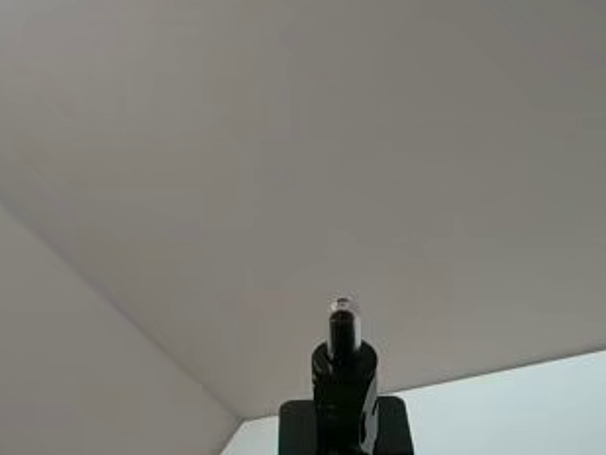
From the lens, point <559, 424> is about 17.5 inches away.
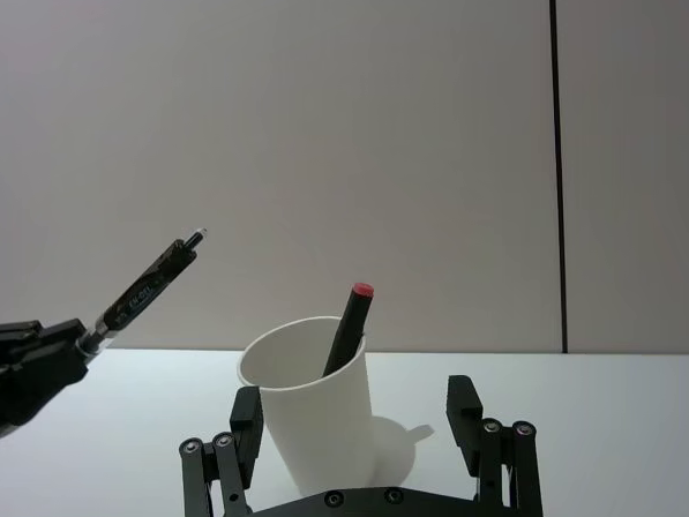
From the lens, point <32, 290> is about 24.3 inches away.
